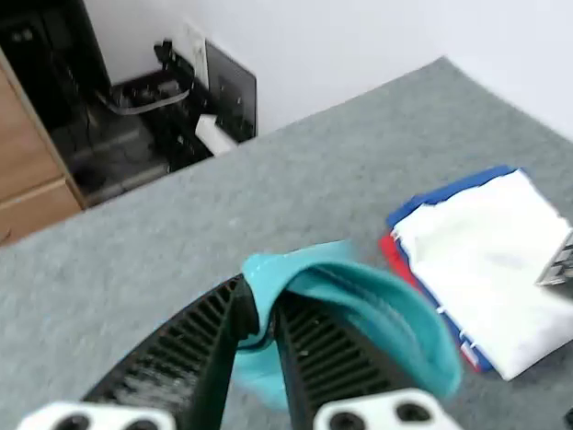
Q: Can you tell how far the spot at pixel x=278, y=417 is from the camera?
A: 0.376 meters
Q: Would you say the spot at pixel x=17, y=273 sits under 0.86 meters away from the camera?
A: yes
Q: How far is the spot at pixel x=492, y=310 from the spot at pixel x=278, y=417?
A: 0.214 meters
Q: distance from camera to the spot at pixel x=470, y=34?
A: 0.669 meters
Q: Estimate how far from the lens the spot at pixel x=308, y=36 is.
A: 0.961 meters
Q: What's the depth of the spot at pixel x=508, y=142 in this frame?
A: 0.597 meters
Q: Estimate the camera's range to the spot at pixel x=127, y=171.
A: 1.583 meters
